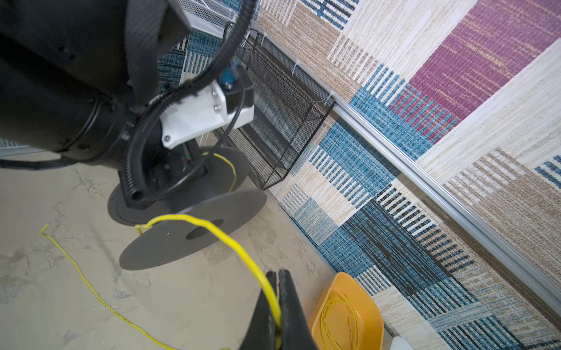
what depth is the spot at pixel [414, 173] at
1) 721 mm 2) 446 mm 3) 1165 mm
2
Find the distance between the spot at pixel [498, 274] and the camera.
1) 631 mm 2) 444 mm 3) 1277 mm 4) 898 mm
2
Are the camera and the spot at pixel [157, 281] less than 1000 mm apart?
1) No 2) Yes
2
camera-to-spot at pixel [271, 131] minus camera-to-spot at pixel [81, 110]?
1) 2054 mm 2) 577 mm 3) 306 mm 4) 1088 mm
2
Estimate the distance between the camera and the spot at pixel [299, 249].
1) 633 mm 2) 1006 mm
1
